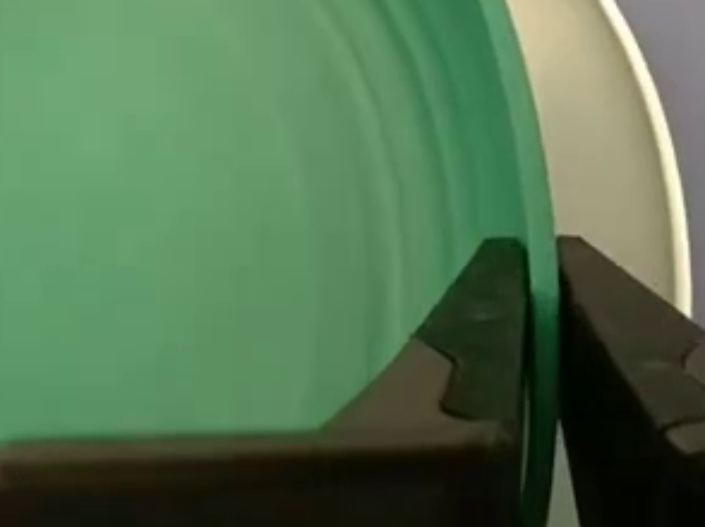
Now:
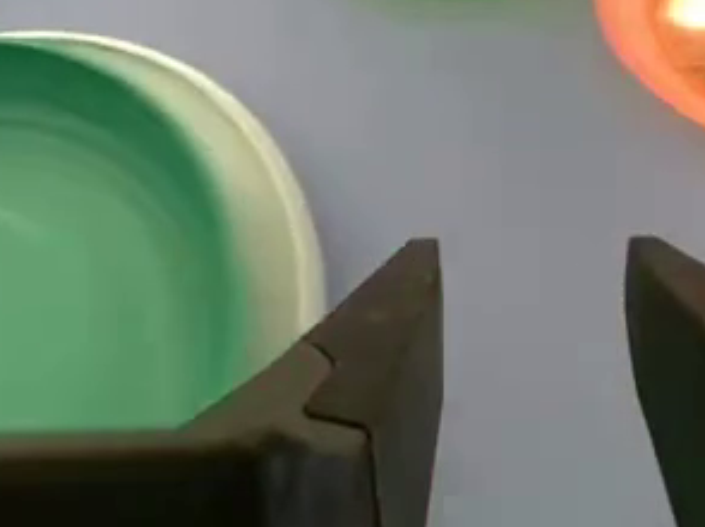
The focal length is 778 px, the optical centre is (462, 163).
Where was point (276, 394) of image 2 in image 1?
on the gripper
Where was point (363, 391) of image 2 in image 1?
on the gripper
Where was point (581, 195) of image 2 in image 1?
out of view
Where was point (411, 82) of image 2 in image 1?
out of view
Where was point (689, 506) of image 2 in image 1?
on the gripper
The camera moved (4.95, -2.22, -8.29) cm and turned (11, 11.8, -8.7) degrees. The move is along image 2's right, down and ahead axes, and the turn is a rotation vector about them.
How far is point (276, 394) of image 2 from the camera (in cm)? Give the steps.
In image 1: it moves with the camera, so can't triangulate
Estimated depth ≈ 6.4 cm
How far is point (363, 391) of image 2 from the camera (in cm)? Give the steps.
In image 1: it moves with the camera, so can't triangulate
Estimated depth ≈ 6.5 cm
